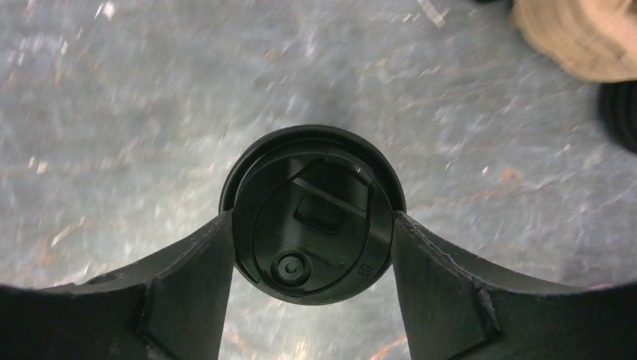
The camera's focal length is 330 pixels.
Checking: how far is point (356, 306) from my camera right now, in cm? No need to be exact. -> 29
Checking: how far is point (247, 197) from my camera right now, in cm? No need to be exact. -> 14
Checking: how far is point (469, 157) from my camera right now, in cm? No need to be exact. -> 27
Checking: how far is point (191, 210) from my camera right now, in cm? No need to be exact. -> 26
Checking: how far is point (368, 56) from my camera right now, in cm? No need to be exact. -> 25
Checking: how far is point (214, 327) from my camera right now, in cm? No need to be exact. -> 11
